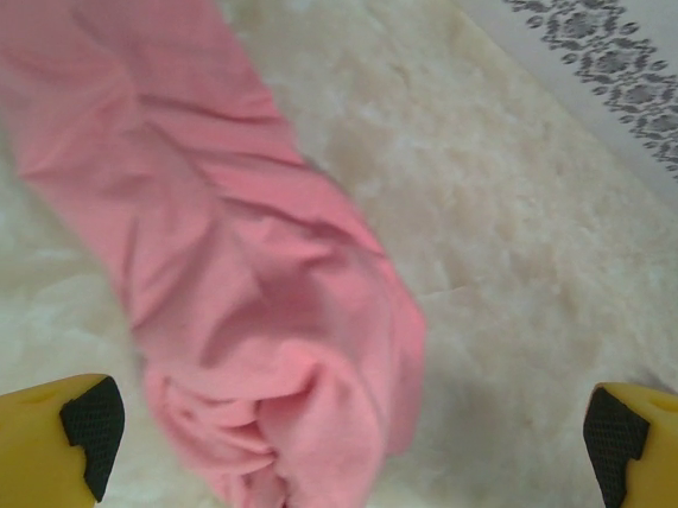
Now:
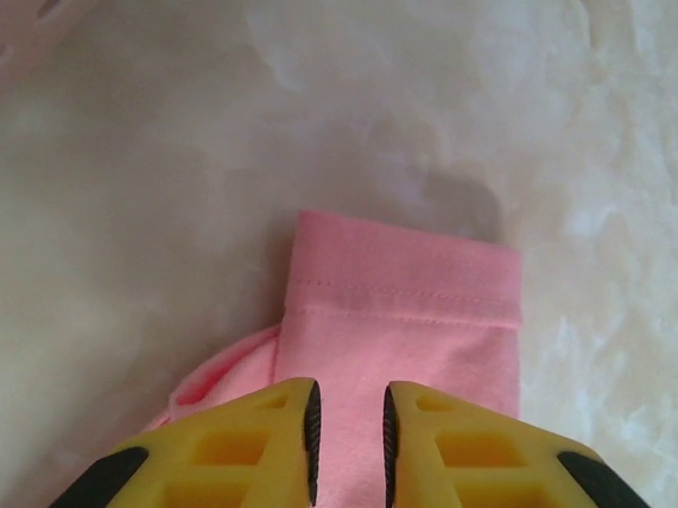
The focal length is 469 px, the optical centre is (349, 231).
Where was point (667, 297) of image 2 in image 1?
[365, 44]
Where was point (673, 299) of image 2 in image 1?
[369, 46]
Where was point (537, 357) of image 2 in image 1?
[293, 70]
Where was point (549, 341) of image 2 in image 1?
[297, 62]
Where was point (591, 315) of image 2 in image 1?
[319, 50]
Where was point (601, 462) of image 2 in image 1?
on the gripper
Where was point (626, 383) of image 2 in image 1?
[355, 88]
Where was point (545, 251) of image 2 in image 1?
[278, 17]
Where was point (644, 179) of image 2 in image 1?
out of view
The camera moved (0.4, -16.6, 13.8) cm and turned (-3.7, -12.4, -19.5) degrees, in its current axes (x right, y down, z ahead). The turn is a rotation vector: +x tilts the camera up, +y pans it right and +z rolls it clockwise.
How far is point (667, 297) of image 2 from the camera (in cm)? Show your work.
Same point in image 1: (365, 44)
Lens distortion: small
Without the rotation = (365, 44) rotated by (3.7, 12.4, 19.5) degrees = (542, 34)
Parallax in y = 34 - 297 = -263 px
Pixels from centre = 34 - 231 = -197 px
Depth = (focal length × move down - pixels from centre × move ahead) / parallax = (469 × (-16.6) - (-197) × 13.8) / (-263) = (-7785.4 - (-2718.6)) / (-263) = -5066.8 / (-263) = 19.3 cm
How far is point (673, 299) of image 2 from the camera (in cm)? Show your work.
Same point in image 1: (369, 46)
Lens distortion: small
Without the rotation = (369, 46) rotated by (3.7, 12.4, 19.5) degrees = (545, 37)
Parallax in y = 37 - 299 = -262 px
Pixels from centre = 37 - 231 = -194 px
Depth = (focal length × move down - pixels from centre × move ahead) / parallax = (469 × (-16.6) - (-194) × 13.8) / (-262) = (-7785.4 - (-2677.2)) / (-262) = -5108.2 / (-262) = 19.5 cm
